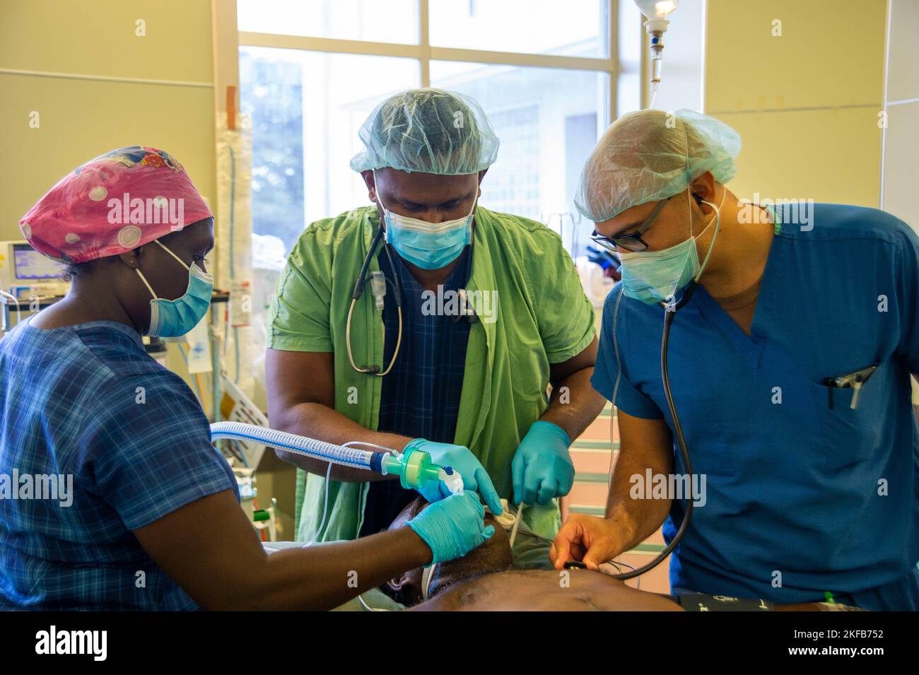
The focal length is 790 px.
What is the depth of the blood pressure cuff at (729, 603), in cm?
131.9
